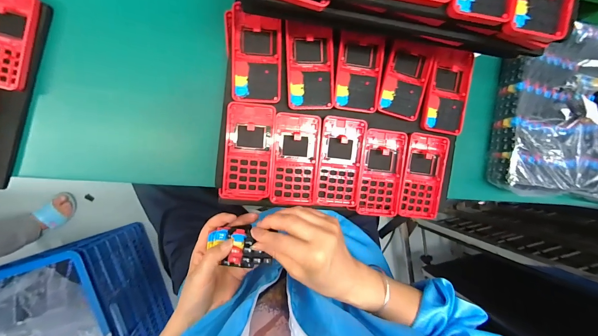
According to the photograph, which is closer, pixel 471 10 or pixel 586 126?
pixel 471 10

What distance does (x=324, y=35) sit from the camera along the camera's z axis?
1.180ft

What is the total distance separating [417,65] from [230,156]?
0.301 meters

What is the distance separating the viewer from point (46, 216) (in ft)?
3.266

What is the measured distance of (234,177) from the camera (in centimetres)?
36.4

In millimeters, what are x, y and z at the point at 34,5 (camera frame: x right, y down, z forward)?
(-333, -204, 339)

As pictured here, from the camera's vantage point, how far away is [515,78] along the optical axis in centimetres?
43.1

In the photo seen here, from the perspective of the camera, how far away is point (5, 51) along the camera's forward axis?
1.123 feet

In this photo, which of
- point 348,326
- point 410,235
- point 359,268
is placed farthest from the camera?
point 410,235

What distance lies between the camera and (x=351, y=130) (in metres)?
0.381

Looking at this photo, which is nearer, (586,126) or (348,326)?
(348,326)

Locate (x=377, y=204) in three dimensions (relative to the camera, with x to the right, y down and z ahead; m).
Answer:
(0.115, 0.054, 0.395)

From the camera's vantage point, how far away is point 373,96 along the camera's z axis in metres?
0.378

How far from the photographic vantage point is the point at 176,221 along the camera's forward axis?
594 mm

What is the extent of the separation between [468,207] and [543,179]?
930mm

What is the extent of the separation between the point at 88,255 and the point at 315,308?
741mm

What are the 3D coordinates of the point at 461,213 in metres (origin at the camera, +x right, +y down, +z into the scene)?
(0.688, 0.193, 1.132)

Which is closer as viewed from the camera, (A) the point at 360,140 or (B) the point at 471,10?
(B) the point at 471,10

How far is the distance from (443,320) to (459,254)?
116.4 cm

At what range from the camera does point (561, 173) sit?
0.437 m

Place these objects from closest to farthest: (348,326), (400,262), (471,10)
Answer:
(471,10) < (348,326) < (400,262)

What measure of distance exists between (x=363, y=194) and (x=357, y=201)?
0.016m
